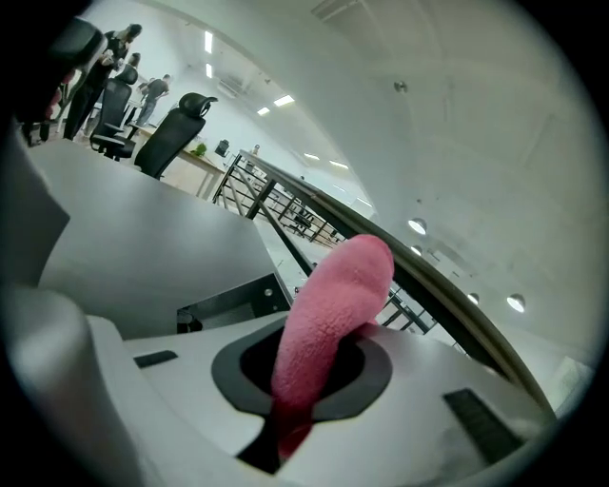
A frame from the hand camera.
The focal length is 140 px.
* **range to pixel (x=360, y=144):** 2.49 m
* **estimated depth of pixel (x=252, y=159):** 1.18 m
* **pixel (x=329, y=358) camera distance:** 0.07 m
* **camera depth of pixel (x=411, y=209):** 4.34 m
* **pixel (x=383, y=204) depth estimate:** 4.39 m
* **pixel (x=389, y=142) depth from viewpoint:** 2.57 m
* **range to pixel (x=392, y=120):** 2.16 m
